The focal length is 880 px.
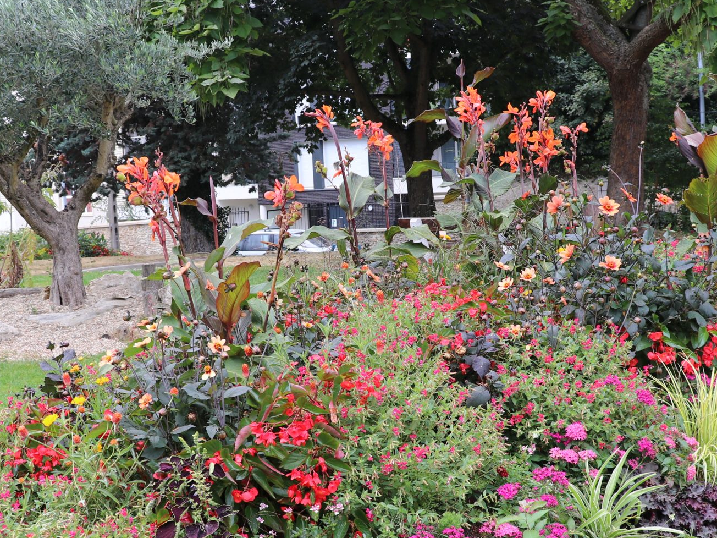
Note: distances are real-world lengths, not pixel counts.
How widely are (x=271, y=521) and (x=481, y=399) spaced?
1161 millimetres

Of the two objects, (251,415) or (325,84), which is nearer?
(251,415)

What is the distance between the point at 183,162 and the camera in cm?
1794

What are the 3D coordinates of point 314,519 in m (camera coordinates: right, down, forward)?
(-0.18, 0.99, 3.43)

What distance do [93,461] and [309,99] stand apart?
49.2 feet

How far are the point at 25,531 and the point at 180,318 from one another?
1.12 meters

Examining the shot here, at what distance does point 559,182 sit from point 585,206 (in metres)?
0.86

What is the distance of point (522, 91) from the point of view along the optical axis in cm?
1546

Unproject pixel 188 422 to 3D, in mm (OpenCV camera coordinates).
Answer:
(-672, 609, 3447)

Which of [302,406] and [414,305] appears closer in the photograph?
[302,406]

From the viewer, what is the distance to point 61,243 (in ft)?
37.7

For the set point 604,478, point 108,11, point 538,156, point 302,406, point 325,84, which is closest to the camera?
point 302,406

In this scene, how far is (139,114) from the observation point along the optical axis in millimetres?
17760

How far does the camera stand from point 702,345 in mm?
4852

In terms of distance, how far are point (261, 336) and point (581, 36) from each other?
8813 mm

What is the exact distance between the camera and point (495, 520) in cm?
343

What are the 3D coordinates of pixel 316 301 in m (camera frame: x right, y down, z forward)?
(-0.24, 0.19, 5.09)

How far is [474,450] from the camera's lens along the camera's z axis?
3578 millimetres

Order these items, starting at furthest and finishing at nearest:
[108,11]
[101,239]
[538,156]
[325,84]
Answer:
[101,239]
[325,84]
[108,11]
[538,156]

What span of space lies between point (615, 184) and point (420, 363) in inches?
397

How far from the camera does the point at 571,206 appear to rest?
5.57 metres

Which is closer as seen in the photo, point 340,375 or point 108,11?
point 340,375

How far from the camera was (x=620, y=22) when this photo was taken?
40.4 feet
